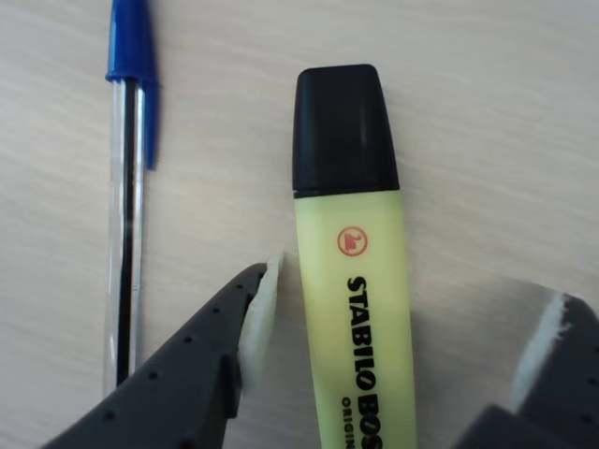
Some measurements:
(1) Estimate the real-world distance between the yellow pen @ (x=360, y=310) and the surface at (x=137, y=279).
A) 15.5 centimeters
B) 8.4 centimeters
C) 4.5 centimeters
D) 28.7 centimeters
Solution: B) 8.4 centimeters
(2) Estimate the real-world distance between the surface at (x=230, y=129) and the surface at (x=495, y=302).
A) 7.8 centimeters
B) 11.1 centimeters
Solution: B) 11.1 centimeters
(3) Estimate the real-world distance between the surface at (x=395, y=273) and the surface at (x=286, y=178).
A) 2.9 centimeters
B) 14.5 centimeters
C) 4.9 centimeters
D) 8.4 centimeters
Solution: C) 4.9 centimeters
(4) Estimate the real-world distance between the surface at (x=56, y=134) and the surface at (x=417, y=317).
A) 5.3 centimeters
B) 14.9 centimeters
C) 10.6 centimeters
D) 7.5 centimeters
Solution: B) 14.9 centimeters
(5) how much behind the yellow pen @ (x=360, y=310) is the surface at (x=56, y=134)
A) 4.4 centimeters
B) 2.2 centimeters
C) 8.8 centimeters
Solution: B) 2.2 centimeters
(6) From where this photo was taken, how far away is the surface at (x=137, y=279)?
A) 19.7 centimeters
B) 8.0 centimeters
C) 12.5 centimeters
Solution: C) 12.5 centimeters
